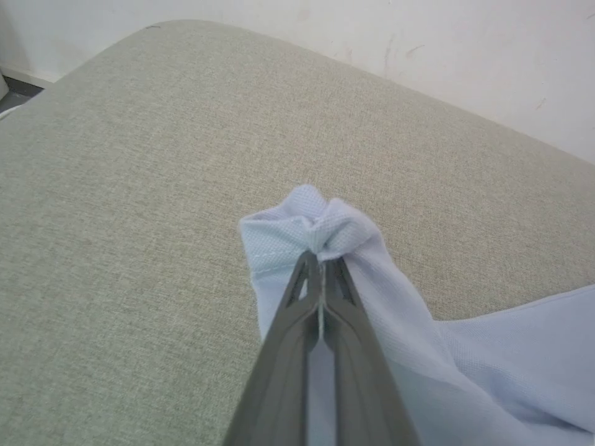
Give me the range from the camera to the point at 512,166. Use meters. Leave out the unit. 0.279
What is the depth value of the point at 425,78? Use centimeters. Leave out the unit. 48.7
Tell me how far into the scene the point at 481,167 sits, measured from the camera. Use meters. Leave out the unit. 0.267
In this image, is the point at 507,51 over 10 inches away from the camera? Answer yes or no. Yes.
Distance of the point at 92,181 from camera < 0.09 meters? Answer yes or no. No.
